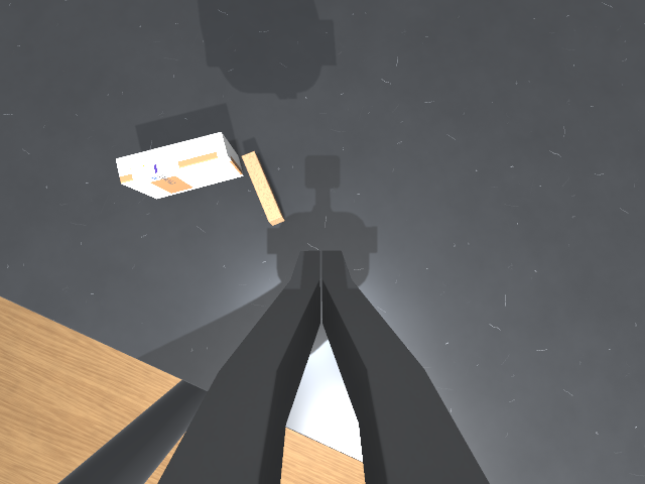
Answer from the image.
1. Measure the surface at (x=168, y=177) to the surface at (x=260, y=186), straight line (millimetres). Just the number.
86
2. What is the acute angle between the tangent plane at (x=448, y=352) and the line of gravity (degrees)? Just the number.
90
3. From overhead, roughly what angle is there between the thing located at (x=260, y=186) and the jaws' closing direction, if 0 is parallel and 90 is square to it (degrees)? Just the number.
67
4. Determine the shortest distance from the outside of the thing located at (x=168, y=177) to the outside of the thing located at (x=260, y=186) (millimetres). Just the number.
7
